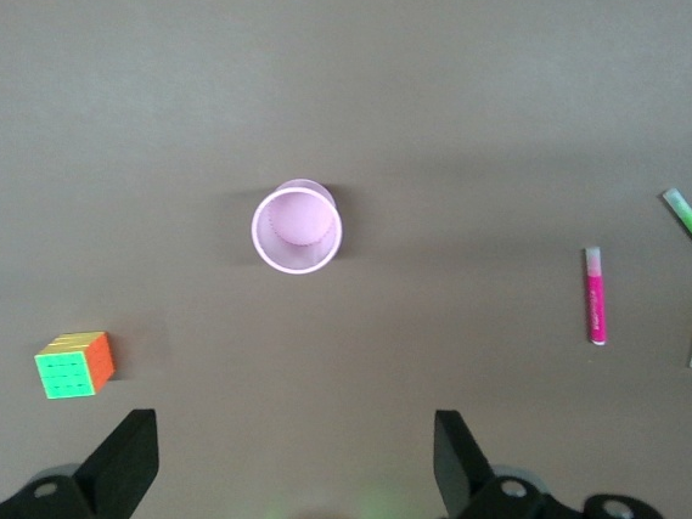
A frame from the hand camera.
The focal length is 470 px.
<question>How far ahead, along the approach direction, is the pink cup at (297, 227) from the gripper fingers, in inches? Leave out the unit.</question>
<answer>16.1</answer>
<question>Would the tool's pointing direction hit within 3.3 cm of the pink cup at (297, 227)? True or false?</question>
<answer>False.</answer>
